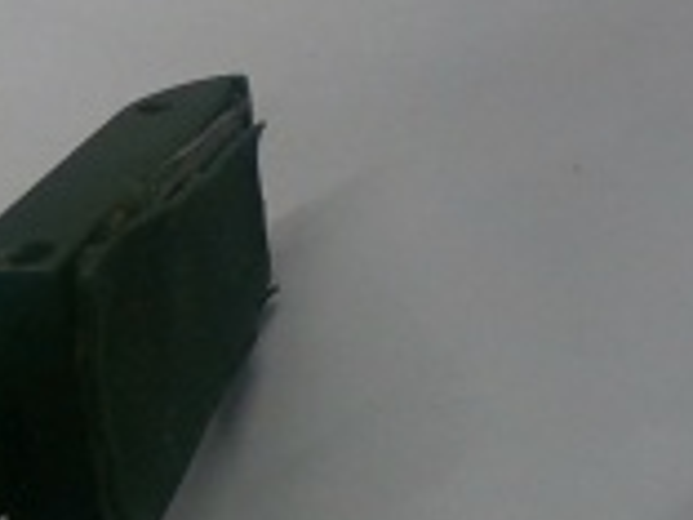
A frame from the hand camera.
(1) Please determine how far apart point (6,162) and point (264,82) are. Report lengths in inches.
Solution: About 1.2 in
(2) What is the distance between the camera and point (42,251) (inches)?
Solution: About 2.7 in
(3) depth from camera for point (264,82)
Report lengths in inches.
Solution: About 4.9 in
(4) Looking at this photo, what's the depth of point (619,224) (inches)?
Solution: About 4.2 in
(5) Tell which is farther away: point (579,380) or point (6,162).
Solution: Point (6,162)
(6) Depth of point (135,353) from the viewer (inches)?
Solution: About 2.9 in
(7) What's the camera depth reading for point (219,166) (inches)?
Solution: About 3.3 in
